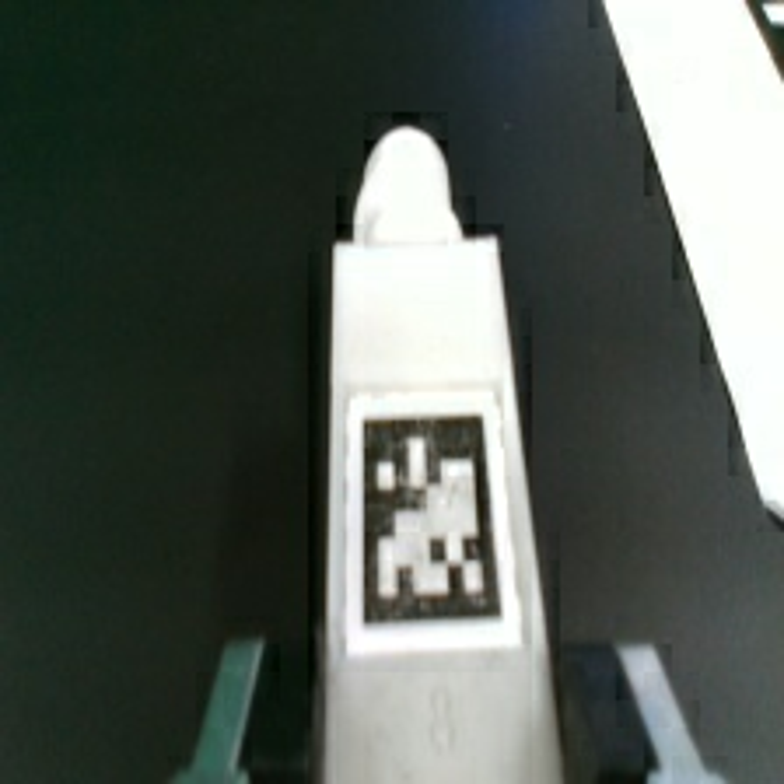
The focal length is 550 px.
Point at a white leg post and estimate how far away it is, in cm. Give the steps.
Location: (425, 386)
Edge pixels: (330, 456), (523, 456)
Span in the image = 523 - 330 = 193 px
Real span ≈ 2.6 cm
Distance from the camera = focal length × real span / span in the image = 550 × 2.6 / 193 = 7.4 cm
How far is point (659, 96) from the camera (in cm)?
17.4
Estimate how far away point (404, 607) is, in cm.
6.8
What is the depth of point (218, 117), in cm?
15.8
